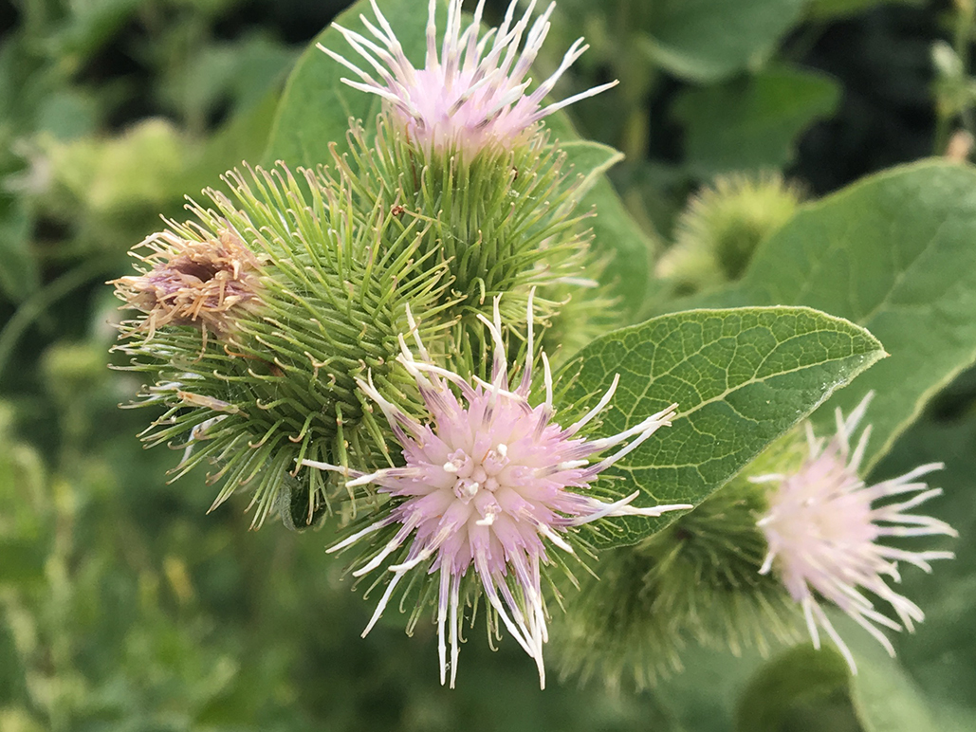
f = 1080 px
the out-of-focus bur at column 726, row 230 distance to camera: 12.2 centimetres.
